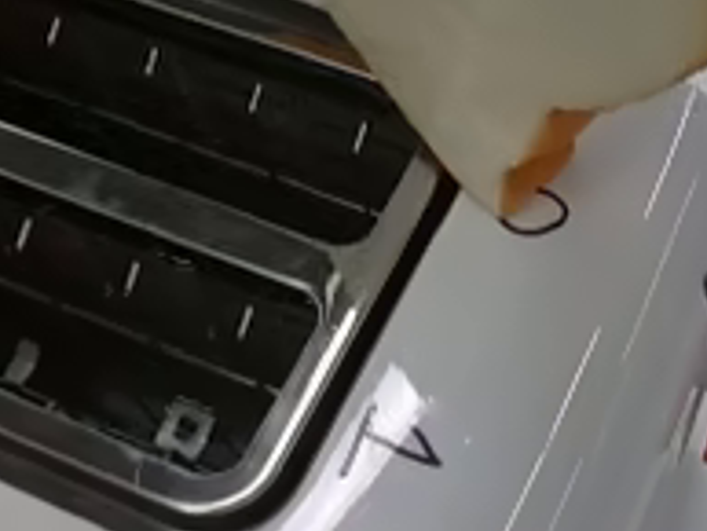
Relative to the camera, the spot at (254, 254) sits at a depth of 20.3 cm.
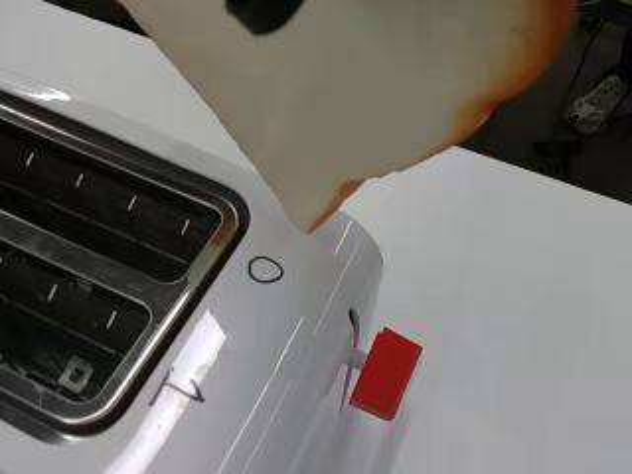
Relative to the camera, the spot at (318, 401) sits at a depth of 21.0 cm.
